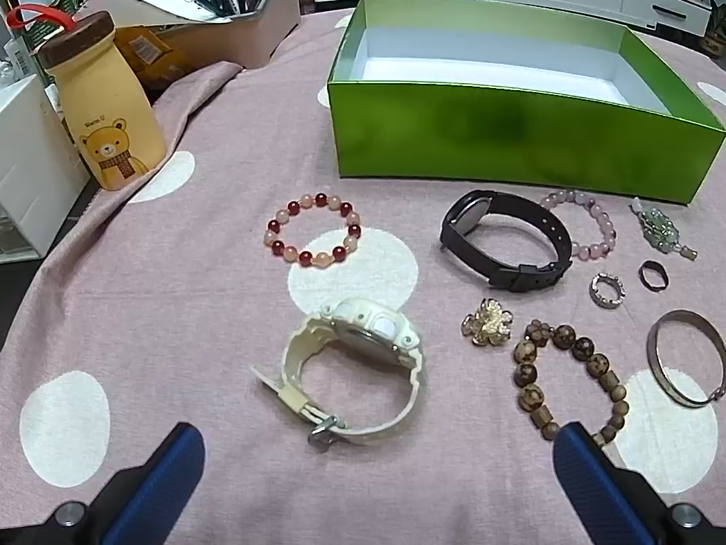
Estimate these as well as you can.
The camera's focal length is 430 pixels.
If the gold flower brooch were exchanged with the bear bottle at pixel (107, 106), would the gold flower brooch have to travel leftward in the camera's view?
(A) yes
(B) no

A

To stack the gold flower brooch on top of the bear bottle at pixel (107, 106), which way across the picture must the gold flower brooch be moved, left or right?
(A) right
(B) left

B

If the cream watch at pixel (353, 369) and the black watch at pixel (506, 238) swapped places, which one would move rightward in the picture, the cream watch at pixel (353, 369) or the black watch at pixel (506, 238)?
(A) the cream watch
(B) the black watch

A

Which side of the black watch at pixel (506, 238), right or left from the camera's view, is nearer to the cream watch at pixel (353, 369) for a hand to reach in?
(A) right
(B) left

B

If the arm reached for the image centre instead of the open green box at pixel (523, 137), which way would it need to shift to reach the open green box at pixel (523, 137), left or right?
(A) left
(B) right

B

